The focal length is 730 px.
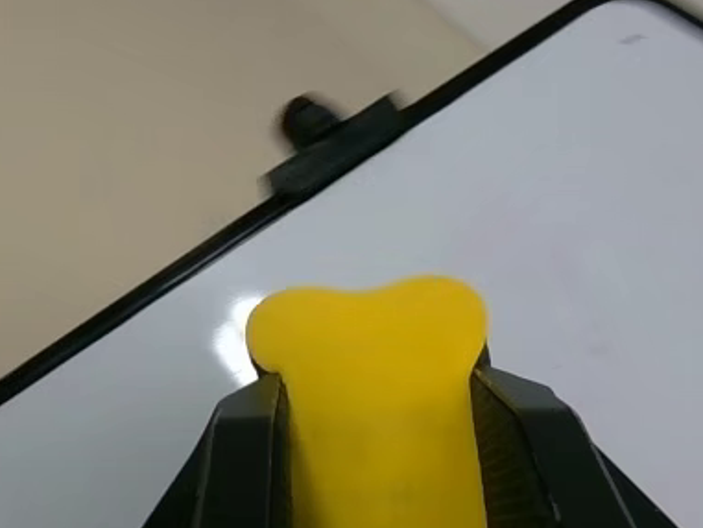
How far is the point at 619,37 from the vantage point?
17.2 cm

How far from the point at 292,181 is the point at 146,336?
4.3cm

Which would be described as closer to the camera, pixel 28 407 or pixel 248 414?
pixel 248 414

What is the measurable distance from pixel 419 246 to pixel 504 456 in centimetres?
6.7

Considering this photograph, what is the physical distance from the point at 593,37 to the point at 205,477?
14.2 centimetres

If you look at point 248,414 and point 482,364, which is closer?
point 248,414

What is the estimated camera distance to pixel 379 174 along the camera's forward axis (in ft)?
0.506

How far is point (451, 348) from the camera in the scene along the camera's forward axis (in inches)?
4.04

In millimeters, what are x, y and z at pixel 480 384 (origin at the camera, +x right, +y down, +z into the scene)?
(17, 16, 94)

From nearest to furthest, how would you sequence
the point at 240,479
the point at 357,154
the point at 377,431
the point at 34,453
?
the point at 240,479 < the point at 377,431 < the point at 34,453 < the point at 357,154

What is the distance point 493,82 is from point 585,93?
0.020 m

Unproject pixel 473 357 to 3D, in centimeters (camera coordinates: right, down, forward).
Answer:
(1.7, 1.3, 10.2)

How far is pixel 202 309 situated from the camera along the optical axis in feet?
0.452

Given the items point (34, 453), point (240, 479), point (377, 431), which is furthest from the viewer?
point (34, 453)

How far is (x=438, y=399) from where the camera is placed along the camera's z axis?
0.098 metres

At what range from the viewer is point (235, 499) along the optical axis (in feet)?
0.220

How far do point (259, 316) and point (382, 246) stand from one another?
0.044 meters

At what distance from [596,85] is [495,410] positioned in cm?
10.2

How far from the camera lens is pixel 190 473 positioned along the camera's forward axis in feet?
0.246

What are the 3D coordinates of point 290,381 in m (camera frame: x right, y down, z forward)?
(-0.009, 0.016, 0.101)

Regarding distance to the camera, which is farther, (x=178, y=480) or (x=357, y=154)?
(x=357, y=154)

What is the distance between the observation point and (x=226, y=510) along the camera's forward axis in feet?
0.216

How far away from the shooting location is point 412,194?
151 mm
